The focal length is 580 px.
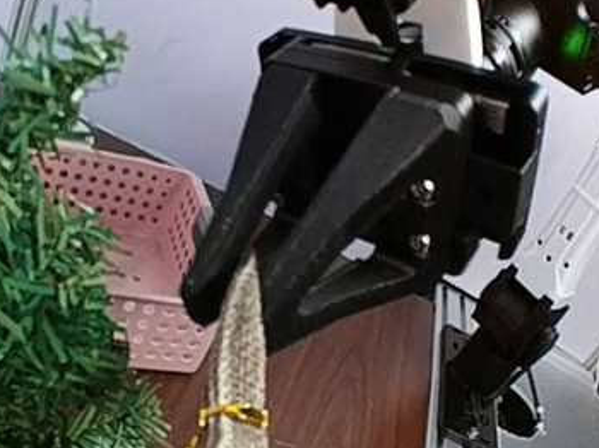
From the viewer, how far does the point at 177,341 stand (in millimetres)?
418

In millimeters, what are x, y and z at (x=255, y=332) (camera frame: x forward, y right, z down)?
(130, -10, 25)

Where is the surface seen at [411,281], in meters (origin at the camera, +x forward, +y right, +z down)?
(0.180, 0.036, 0.018)

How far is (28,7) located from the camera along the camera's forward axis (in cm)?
77.1

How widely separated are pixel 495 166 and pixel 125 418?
165 millimetres

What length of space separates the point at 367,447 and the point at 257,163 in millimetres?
375

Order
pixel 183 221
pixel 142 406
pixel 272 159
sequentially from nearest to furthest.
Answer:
pixel 272 159
pixel 142 406
pixel 183 221

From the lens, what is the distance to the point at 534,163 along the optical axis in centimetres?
17.2

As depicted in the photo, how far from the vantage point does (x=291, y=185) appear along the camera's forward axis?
0.605 feet

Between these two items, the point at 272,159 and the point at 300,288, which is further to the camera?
the point at 272,159

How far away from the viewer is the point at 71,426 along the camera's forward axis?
0.514 ft

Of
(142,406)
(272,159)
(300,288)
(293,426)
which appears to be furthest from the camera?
(293,426)

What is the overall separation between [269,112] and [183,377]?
325 mm

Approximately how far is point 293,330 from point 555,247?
43.4 cm

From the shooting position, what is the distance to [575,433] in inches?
24.52

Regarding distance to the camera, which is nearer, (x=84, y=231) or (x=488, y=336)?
(x=84, y=231)

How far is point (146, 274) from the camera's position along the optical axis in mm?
534

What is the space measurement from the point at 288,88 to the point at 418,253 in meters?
0.07

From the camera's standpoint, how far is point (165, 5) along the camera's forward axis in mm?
748

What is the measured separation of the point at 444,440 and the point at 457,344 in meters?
0.17

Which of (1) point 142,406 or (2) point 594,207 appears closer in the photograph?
(1) point 142,406

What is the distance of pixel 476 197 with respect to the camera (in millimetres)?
185

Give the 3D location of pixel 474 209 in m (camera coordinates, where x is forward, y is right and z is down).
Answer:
(0.187, 0.059, -0.005)
